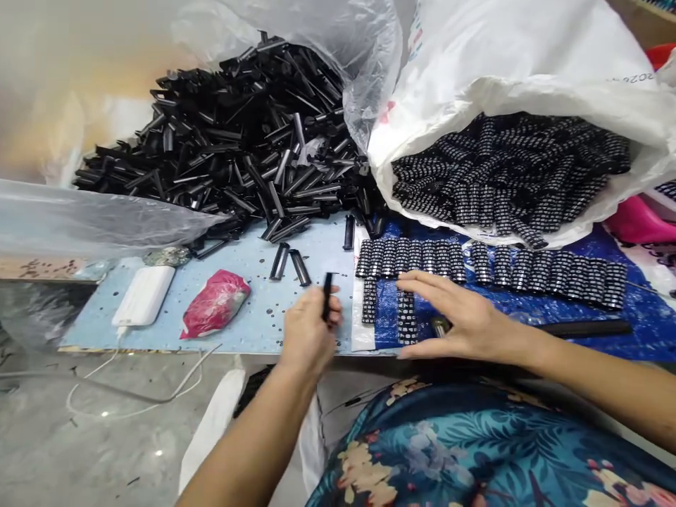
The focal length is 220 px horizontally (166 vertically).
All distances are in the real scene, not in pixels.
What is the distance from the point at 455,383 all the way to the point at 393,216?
37.1 cm

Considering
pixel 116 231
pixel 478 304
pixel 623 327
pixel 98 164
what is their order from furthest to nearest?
pixel 98 164
pixel 116 231
pixel 623 327
pixel 478 304

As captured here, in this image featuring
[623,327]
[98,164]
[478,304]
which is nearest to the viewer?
[478,304]

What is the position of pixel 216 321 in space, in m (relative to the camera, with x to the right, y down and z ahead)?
(-0.196, 0.146, 0.366)

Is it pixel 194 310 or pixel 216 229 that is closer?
pixel 194 310

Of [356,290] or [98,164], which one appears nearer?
[356,290]

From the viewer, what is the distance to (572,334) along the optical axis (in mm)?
297

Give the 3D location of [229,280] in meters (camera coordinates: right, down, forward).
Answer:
(-0.190, 0.062, 0.396)

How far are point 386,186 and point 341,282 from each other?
0.23 meters

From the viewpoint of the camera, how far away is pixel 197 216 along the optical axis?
462 millimetres

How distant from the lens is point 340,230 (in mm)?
466

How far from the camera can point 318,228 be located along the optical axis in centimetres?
47.9

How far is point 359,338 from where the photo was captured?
0.34 m

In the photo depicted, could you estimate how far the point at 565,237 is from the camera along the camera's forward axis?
0.35m

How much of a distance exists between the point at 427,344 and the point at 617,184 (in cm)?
45.7

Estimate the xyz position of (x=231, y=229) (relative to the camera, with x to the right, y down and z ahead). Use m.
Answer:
(-0.231, -0.071, 0.487)

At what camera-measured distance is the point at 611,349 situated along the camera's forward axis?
28.3cm

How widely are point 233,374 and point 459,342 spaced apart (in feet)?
1.40

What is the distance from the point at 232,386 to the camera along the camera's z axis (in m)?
0.41

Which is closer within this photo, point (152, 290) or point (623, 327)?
point (623, 327)

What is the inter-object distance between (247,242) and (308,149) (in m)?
0.29

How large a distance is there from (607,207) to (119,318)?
0.83 meters

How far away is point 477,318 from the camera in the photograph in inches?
8.25
